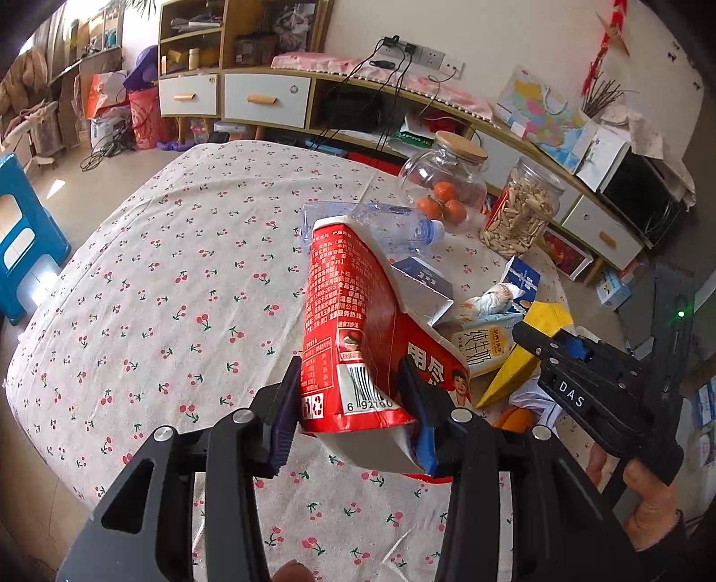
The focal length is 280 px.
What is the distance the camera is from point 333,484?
177mm

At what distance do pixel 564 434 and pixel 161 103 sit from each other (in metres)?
1.66

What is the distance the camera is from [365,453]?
0.09 metres

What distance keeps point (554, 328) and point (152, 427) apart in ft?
1.11

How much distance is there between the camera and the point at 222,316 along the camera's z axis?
243 millimetres

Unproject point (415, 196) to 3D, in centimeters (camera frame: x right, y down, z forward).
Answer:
(9.4, -14.9, 38.3)

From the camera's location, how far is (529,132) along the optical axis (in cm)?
77.4

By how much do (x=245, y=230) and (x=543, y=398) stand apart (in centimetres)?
37.5

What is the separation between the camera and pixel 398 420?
0.07 meters

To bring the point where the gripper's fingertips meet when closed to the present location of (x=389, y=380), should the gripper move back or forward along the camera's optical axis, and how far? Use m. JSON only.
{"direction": "back", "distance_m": 0.026}

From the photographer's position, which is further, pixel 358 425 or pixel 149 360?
pixel 149 360

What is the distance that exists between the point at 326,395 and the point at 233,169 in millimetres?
443

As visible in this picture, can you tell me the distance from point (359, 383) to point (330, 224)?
67mm

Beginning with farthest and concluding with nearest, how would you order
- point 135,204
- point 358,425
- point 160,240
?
point 135,204, point 160,240, point 358,425

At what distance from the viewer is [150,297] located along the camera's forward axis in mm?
235

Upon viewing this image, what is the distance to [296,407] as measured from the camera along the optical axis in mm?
88

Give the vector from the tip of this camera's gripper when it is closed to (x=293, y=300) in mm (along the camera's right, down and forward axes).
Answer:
(-58, -31, 139)

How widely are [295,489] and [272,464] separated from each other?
0.488 ft

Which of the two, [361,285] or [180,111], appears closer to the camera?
[361,285]

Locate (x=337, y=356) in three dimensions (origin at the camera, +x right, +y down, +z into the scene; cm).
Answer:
(-0.5, 1.9, 8.7)

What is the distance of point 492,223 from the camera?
0.38 metres

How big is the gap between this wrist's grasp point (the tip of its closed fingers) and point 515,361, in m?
0.15

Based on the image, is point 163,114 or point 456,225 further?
point 163,114

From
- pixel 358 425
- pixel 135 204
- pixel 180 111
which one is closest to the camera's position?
pixel 358 425

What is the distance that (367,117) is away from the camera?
0.83 meters

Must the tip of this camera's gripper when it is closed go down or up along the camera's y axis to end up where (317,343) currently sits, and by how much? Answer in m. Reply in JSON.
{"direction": "up", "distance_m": 0.019}

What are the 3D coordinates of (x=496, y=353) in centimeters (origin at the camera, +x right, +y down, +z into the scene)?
(14.0, 5.5, 23.9)
